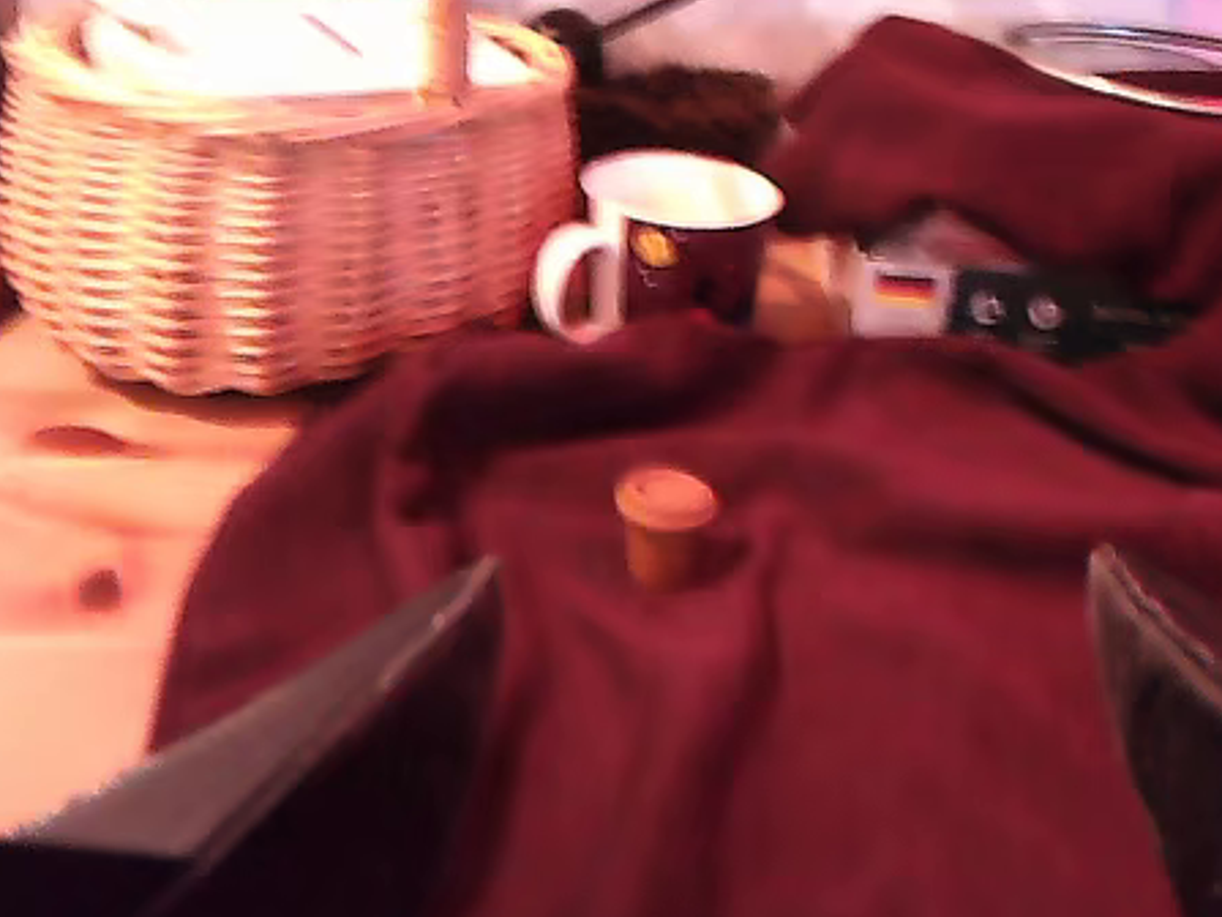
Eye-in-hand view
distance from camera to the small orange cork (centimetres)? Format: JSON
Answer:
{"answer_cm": 37.9}
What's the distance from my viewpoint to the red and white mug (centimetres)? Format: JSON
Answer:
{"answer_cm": 48.6}
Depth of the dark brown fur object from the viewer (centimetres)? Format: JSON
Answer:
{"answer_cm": 64.6}
